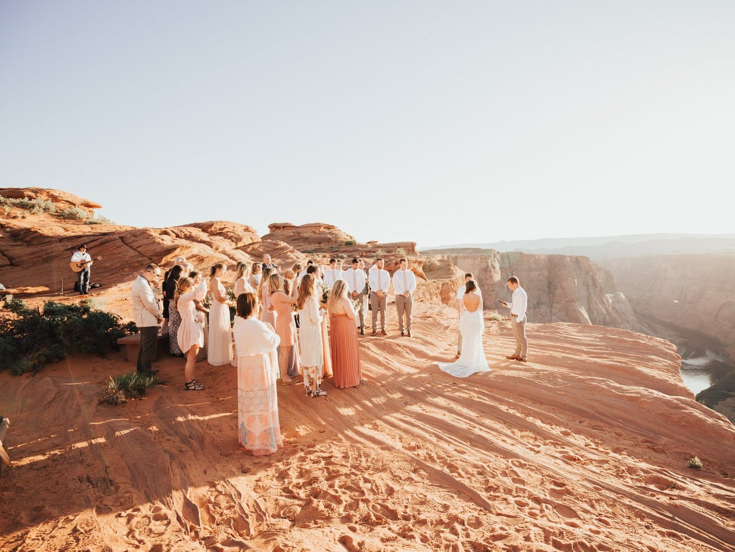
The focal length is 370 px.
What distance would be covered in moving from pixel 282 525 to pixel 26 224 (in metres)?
20.1

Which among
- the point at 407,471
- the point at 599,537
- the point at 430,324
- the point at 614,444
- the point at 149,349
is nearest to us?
the point at 599,537

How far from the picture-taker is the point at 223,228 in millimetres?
24752

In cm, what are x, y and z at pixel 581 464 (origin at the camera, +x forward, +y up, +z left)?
(519, -275, -312)

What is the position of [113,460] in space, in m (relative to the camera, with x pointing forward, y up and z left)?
(4.91, -2.41, 3.31)

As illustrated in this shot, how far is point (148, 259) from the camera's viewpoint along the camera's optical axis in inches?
607

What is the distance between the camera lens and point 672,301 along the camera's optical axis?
208 ft

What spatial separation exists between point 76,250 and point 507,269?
57879 mm

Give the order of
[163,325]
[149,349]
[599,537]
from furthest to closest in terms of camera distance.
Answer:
[163,325]
[149,349]
[599,537]

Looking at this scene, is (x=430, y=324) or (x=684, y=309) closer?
(x=430, y=324)

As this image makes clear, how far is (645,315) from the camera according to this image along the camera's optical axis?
63199 millimetres

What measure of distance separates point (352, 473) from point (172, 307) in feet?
17.7

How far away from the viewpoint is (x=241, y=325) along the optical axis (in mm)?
5067

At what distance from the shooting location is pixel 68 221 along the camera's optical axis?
18983mm

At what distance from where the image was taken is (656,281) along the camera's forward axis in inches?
2877

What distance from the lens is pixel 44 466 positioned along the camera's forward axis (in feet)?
15.4

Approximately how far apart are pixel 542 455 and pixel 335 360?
3981mm

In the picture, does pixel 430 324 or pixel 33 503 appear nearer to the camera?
pixel 33 503

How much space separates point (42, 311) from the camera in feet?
31.1

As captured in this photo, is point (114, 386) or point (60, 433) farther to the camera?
point (114, 386)

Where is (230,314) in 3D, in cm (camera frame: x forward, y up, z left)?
(1047, -108, 384)

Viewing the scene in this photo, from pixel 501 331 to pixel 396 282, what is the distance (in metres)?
5.67

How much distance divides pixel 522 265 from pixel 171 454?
2479 inches
